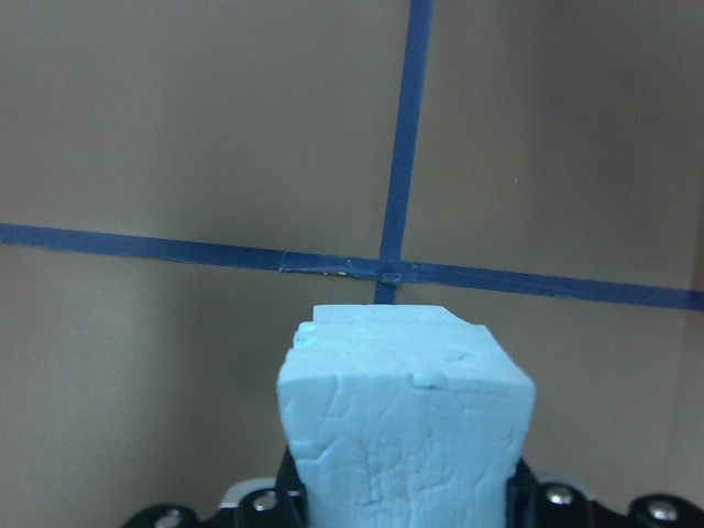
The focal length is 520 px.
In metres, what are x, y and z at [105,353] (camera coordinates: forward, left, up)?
(0.240, 0.120, -0.043)

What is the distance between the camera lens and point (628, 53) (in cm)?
23.6

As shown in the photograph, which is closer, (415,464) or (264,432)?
(415,464)

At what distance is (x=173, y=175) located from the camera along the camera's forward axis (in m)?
0.23

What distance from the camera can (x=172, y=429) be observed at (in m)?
0.25

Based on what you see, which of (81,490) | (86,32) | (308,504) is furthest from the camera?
(81,490)

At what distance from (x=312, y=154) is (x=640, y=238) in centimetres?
16.2

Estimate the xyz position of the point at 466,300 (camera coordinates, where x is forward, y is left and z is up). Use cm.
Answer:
(24.7, -5.1, -1.8)

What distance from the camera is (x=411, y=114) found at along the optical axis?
234 mm

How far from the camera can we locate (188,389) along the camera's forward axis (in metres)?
0.24

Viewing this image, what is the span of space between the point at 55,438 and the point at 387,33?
9.58 inches

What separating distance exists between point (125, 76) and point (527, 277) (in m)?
0.20

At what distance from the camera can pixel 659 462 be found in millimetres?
264

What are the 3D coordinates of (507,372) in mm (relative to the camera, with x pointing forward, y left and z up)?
(126, -36, -27)

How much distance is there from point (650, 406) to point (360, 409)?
0.21 meters

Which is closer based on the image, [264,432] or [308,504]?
[308,504]

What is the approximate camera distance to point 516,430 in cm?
12.3

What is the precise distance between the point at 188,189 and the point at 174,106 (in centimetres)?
3.7

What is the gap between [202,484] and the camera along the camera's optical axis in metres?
0.25

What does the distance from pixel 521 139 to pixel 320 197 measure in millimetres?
97

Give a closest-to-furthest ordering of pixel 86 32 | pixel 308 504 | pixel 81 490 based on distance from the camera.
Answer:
pixel 308 504 → pixel 86 32 → pixel 81 490

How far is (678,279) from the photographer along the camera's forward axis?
252 mm

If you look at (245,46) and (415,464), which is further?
(245,46)
